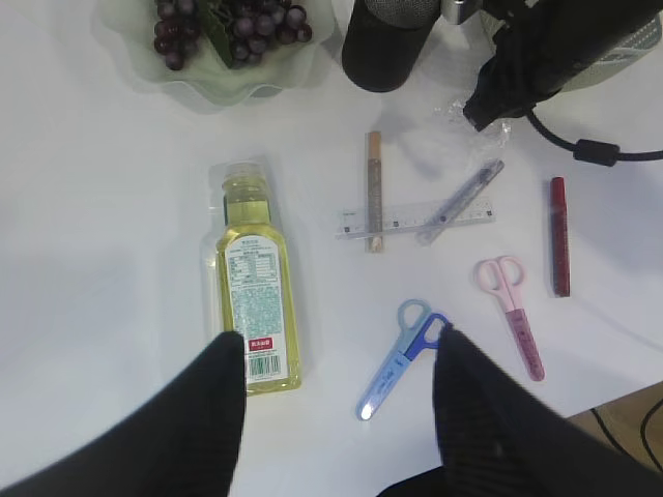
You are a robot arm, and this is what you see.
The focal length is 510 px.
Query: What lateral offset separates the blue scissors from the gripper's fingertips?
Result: It comes to 7.1 cm right.
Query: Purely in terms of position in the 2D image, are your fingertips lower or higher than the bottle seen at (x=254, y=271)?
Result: In the 2D image, the fingertips appear lower than the bottle seen at (x=254, y=271).
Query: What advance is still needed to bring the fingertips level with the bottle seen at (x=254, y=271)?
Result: Something like 27.4 cm.
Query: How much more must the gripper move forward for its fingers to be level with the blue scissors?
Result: Looks like 30.6 cm.
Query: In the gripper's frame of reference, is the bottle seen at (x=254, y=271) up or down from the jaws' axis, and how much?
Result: It's 10.7 cm down.
